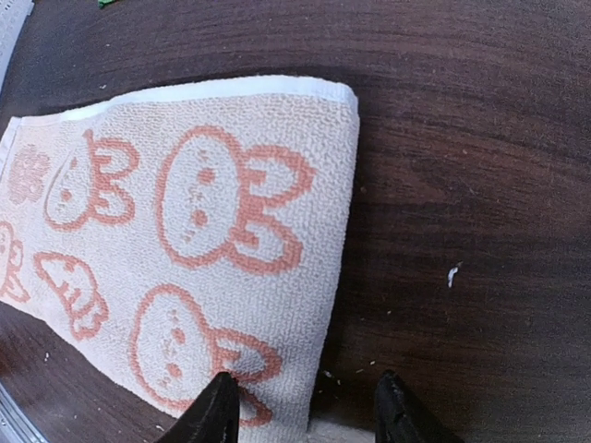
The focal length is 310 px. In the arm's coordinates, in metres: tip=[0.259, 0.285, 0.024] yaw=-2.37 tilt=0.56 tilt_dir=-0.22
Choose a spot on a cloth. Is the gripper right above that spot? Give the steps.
Cloth: pixel (173, 216)
Going straight down, the gripper lands at: (305, 387)
Error right in the picture ≈ -0.048 m
Error up in the picture ≈ 0.058 m
Picture right, in the arm's axes = (cos(yaw), sin(yaw)) = (cos(-2.37), sin(-2.37)) = (-0.717, -0.697)
Picture up, in the arm's axes = (-sin(yaw), cos(yaw)) = (0.697, -0.717)
Move = error right × picture right + error up × picture up = -0.048 × (-0.717, -0.697) + 0.058 × (0.697, -0.717) = (0.075, -0.008) m
Target = tip + move = (0.259, 0.285) + (0.075, -0.008) = (0.334, 0.277) m
Distance to move = √(0.075² + (-0.008)²) = 0.075 m
Lined up (within 0.02 m)? 0.075 ≥ 0.02, so no
